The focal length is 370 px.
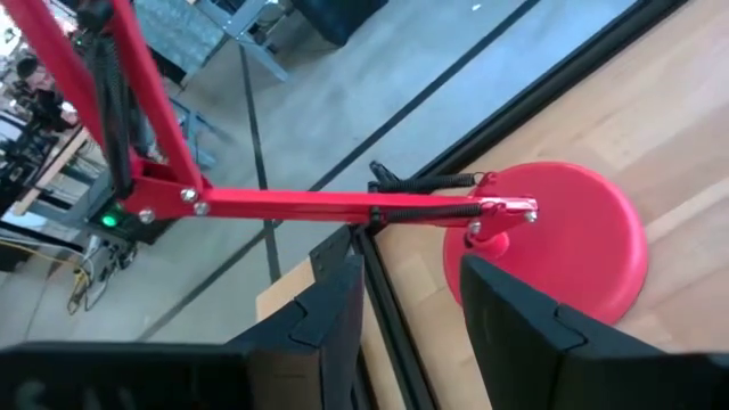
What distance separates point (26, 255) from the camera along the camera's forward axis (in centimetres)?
376.4

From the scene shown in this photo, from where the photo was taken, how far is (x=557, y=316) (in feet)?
0.23

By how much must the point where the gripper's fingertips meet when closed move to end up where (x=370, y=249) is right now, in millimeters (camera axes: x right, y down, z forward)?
(-7, 25, 287)

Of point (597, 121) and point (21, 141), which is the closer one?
point (597, 121)

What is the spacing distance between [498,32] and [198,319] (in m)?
2.11

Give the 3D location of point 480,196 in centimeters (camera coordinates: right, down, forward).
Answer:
(7.9, -0.9, 25.9)

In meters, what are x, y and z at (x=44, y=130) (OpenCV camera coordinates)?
(-2.363, -0.573, 2.672)

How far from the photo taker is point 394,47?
2.08m

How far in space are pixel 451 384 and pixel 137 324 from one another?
2.75 metres

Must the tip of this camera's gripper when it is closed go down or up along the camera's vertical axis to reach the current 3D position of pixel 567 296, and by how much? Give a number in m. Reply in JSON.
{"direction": "down", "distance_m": 0.042}

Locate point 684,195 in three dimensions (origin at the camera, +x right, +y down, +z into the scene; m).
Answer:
(0.226, -0.010, 0.261)

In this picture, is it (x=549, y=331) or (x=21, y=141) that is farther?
(x=21, y=141)

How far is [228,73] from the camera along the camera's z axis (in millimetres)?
3554

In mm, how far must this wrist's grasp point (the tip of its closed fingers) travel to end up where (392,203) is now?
140

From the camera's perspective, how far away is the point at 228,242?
7.258 feet

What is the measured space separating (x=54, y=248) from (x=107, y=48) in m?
4.43

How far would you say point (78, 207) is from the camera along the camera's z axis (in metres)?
2.82

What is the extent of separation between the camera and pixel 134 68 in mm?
154

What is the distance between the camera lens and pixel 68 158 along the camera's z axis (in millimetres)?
2562

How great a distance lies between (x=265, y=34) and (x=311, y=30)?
0.37m

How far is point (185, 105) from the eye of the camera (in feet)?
12.50

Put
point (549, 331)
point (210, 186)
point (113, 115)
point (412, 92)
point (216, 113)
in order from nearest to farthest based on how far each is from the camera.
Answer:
point (549, 331)
point (113, 115)
point (210, 186)
point (412, 92)
point (216, 113)

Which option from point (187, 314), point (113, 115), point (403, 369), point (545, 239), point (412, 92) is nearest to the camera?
point (113, 115)

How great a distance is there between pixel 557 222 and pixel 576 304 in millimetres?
62

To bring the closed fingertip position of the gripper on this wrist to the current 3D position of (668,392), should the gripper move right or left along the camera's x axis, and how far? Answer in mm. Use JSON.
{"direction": "right", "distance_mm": 24}

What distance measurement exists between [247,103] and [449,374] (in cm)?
302.8
